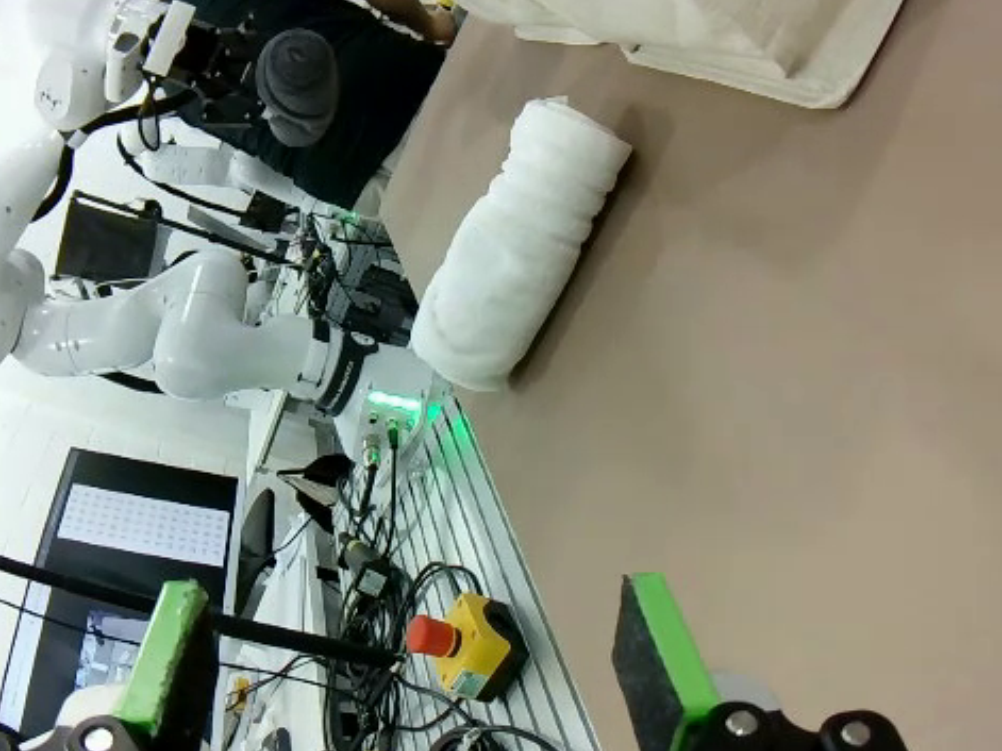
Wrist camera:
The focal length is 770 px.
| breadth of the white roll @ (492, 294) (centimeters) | 8.3 |
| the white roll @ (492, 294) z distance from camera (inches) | 20.5 |
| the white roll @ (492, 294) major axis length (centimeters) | 20.8 |
